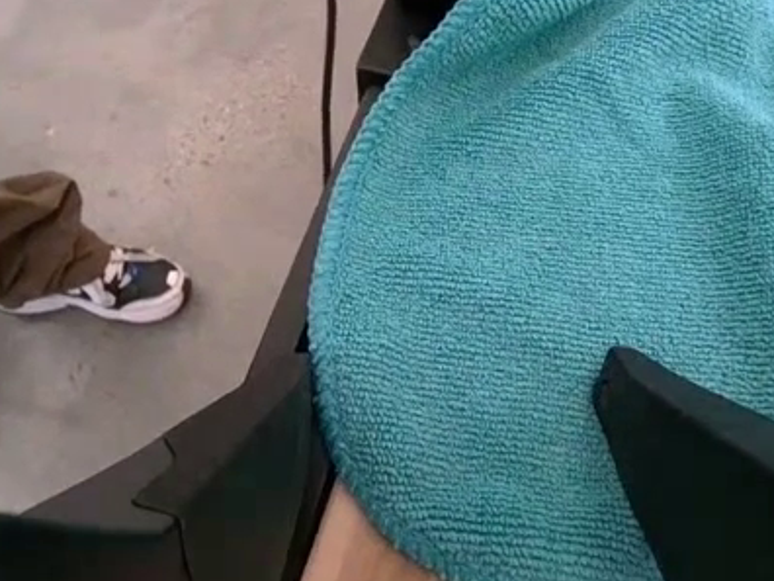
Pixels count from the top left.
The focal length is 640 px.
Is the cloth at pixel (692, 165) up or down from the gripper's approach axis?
Up.
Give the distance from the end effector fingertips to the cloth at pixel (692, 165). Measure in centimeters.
Approximately 6.7 cm.
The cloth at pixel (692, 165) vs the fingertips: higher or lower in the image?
Higher.
